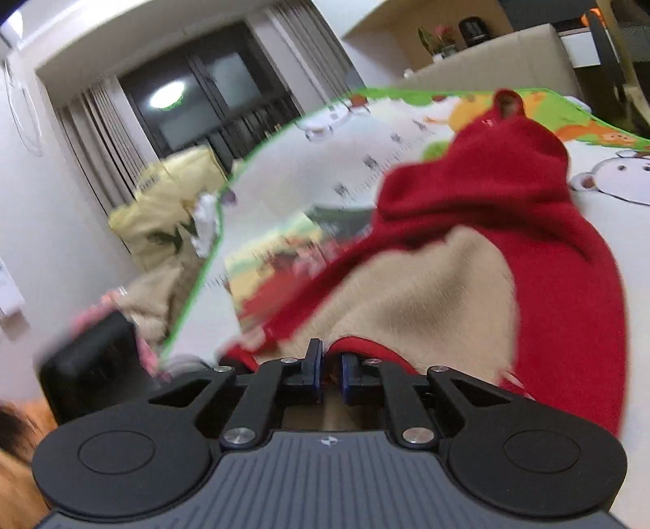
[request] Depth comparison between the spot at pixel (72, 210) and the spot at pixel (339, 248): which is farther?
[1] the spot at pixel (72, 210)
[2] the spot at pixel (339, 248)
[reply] [1] the spot at pixel (72, 210)
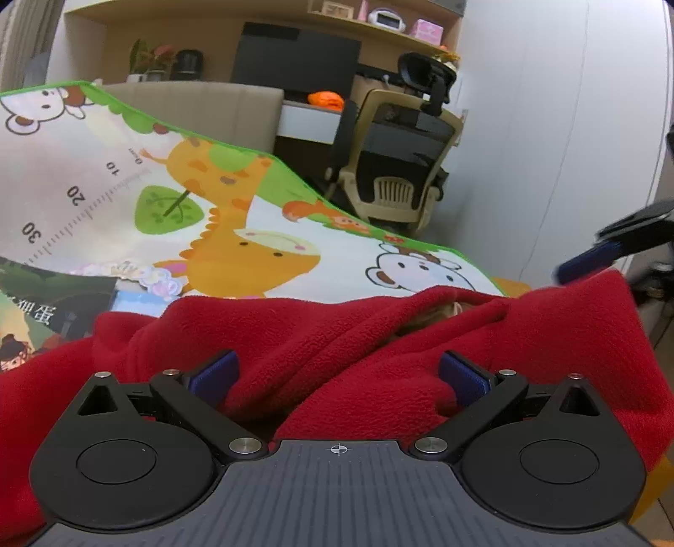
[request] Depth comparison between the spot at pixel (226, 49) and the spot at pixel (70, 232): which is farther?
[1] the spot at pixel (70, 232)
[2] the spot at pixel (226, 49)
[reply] [2] the spot at pixel (226, 49)
